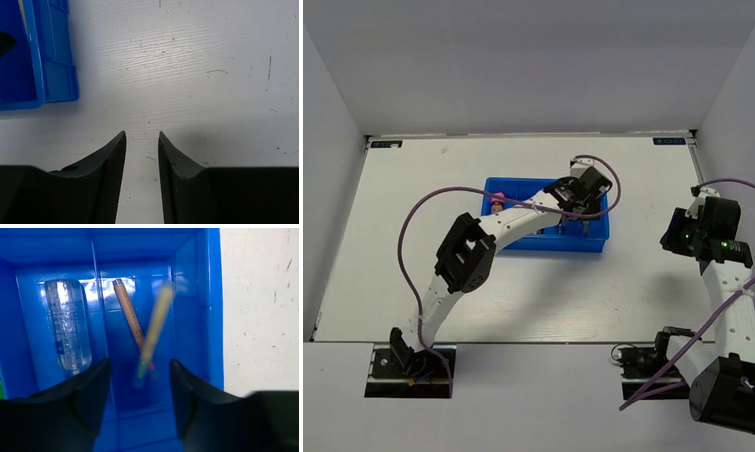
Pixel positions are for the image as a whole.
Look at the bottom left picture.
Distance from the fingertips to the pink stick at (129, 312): 73 mm.
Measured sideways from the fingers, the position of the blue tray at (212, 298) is 57 mm to the right.
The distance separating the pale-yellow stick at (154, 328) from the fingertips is 76 mm.
